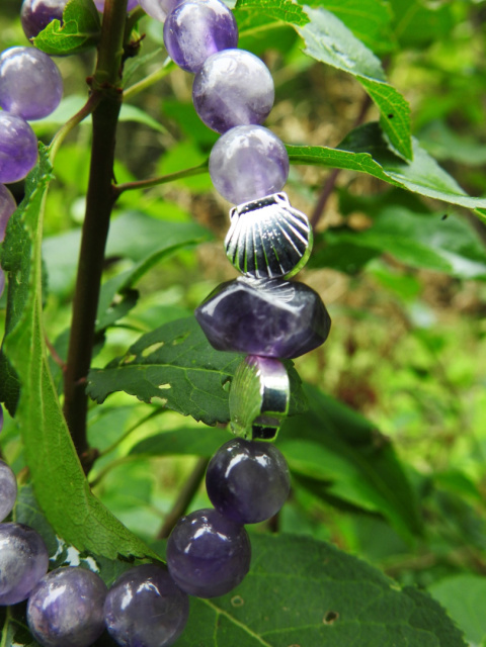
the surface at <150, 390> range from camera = 9.9 centimeters
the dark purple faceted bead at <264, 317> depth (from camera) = 7.9 centimeters
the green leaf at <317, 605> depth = 10.9 centimeters
